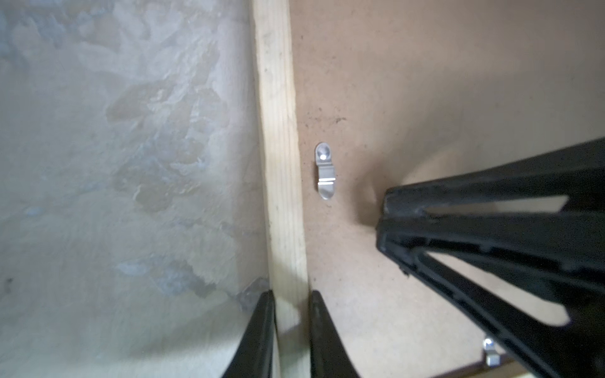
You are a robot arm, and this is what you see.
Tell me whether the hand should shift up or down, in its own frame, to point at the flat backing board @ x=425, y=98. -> Up.
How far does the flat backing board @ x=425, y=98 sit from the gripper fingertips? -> 12.3 centimetres.
